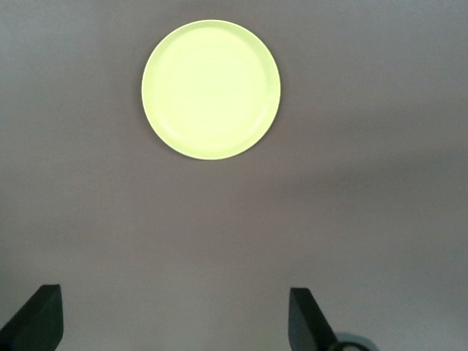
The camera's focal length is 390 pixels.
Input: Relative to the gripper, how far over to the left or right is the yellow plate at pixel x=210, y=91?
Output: Right by 0.021 meters.
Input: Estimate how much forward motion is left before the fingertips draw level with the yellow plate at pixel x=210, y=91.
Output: 0.375 meters.
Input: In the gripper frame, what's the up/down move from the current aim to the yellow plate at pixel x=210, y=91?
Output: Up by 0.106 meters.
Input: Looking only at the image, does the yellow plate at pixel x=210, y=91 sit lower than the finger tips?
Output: No.
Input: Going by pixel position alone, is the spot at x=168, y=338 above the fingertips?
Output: No.
